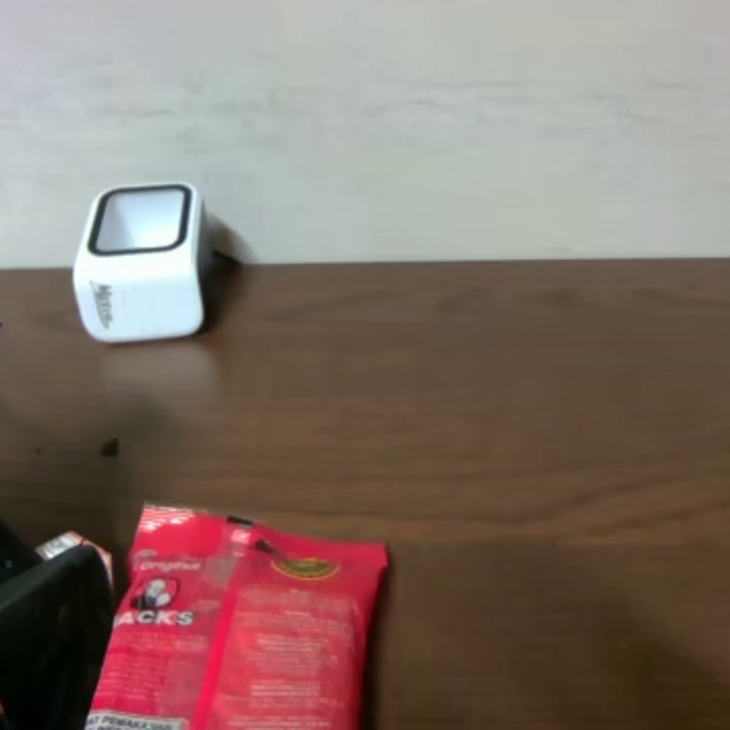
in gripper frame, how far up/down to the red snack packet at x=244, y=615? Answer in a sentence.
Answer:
The gripper's vertical error to the red snack packet at x=244, y=615, expressed in its own frame, is 115 mm down.
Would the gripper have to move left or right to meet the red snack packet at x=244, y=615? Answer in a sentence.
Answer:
From the hand's current position, the red snack packet at x=244, y=615 is to the left.
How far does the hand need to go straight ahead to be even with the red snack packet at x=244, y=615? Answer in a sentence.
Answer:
Along where the gripper points, the separation between its tips and the red snack packet at x=244, y=615 is 110 mm.
